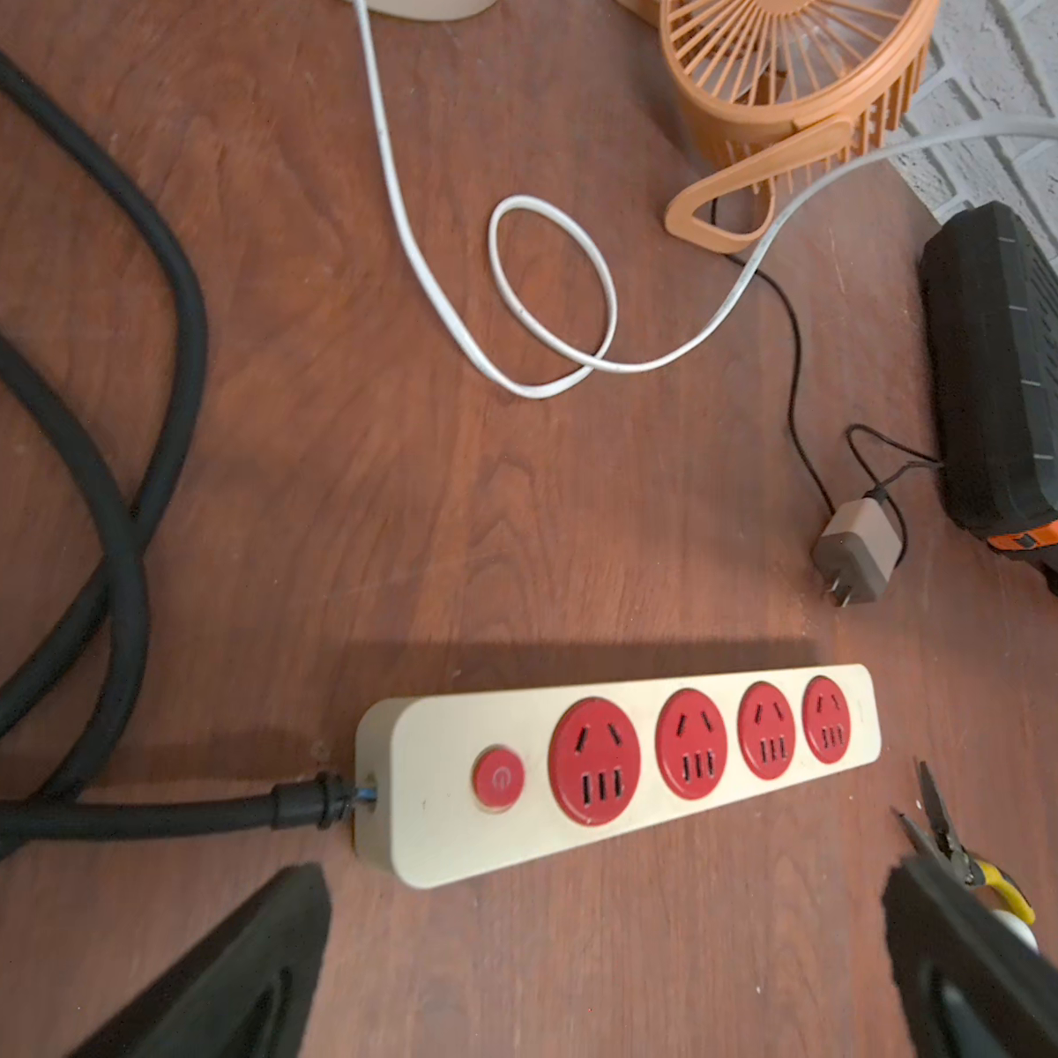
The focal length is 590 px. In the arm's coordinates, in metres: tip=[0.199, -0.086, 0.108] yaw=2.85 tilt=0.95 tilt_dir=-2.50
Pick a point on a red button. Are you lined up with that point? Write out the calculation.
Red button: pixel (499, 778)
Spot straight below the gripper: (424, 812)
Error right in the picture ≈ 0.020 m
Error up in the picture ≈ 0.007 m
Picture right, in the arm's axes = (cos(yaw), sin(yaw)) = (cos(2.85), sin(2.85)) = (-0.958, 0.287)
Picture up, in the arm's axes = (-sin(yaw), cos(yaw)) = (-0.287, -0.958)
Move = error right × picture right + error up × picture up = 0.020 × (-0.958, 0.287) + 0.007 × (-0.287, -0.958) = (-0.021, -0.001) m
Goal = tip + move = (0.199, -0.086) + (-0.021, -0.001) = (0.178, -0.087) m
Distance to move = √((-0.021)² + (-0.001)²) = 0.021 m
Lined up (within 0.02 m)? 0.021 ≥ 0.02, so no
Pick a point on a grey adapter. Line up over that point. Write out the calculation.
Grey adapter: pixel (858, 551)
Spot straight below the gripper: (424, 812)
Error right in the picture ≈ 0.234 m
Error up in the picture ≈ 0.098 m
Picture right, in the arm's axes = (cos(yaw), sin(yaw)) = (cos(2.85), sin(2.85)) = (-0.958, 0.287)
Picture up, in the arm's axes = (-sin(yaw), cos(yaw)) = (-0.287, -0.958)
Move = error right × picture right + error up × picture up = 0.234 × (-0.958, 0.287) + 0.098 × (-0.287, -0.958) = (-0.252, -0.027) m
Goal = tip + move = (0.199, -0.086) + (-0.252, -0.027) = (-0.053, -0.113) m
Distance to move = √((-0.252)² + (-0.027)²) = 0.253 m
Lined up already (within 0.02 m)? 0.253 ≥ 0.02, so no
